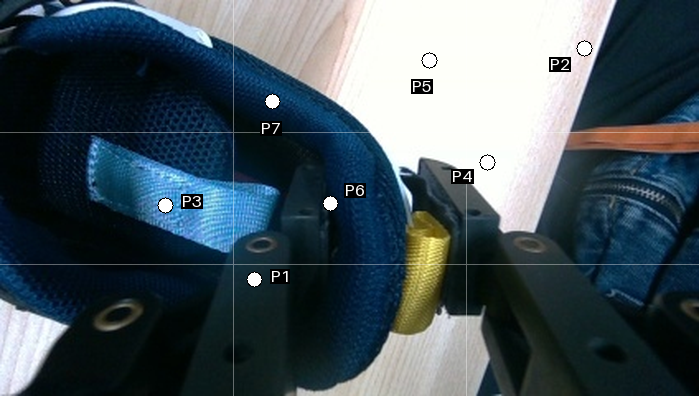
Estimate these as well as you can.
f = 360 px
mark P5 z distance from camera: 16.6 cm
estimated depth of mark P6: 8.9 cm
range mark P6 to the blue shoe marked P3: 6.1 cm
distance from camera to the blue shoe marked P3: 11.6 cm
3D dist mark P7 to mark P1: 5.0 cm
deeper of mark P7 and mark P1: mark P7
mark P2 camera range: 17.3 cm
